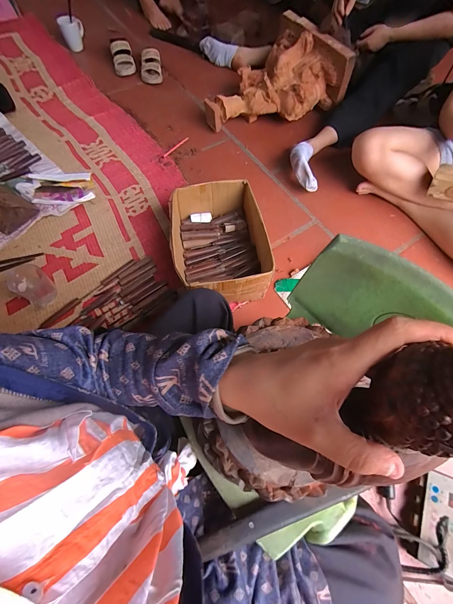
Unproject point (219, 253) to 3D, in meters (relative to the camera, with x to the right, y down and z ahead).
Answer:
(-0.020, -0.148, 0.844)

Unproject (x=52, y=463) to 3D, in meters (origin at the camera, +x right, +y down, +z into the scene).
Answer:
(-0.125, 0.116, 0.199)

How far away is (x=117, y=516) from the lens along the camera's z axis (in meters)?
0.222

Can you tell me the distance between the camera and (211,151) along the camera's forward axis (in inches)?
40.91

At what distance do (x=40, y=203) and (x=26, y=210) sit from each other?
59 millimetres

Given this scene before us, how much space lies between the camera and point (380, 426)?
16.7 cm

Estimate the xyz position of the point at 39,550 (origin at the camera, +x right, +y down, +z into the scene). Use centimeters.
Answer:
(-11.3, 15.0, 16.7)

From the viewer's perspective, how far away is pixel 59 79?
1.112m

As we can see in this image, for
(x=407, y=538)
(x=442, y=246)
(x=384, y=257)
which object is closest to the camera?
(x=384, y=257)

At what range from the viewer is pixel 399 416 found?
14.6 centimetres

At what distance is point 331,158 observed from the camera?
1073 mm

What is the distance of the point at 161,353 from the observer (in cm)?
25.3

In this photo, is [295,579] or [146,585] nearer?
[146,585]

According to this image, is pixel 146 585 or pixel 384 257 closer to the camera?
pixel 146 585

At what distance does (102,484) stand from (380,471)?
7.85 inches

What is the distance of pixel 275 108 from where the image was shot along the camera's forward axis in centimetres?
103.5

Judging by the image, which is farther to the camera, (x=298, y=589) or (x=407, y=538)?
(x=407, y=538)

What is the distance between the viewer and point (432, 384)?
0.441 ft

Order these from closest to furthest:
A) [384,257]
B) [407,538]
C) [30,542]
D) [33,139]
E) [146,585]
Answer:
[30,542] < [146,585] < [384,257] < [407,538] < [33,139]

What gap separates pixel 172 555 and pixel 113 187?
1.003m

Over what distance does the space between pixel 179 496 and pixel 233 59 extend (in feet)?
5.069

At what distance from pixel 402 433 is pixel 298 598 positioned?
1.317 ft

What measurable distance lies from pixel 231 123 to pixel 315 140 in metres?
0.325
